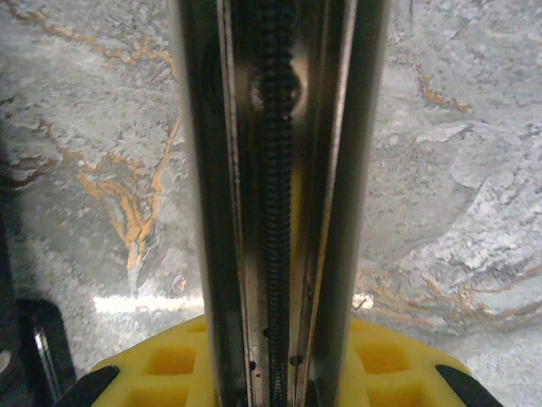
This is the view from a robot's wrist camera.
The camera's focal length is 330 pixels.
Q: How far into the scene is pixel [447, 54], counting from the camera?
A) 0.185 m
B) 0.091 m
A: B
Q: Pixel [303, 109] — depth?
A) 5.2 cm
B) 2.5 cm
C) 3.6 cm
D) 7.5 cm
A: A
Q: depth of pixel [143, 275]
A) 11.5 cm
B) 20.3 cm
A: A
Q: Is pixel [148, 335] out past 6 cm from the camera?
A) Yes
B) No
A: A
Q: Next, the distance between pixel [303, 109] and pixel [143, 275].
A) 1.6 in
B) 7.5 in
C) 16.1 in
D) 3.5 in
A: D
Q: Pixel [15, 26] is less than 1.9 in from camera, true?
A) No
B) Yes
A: A
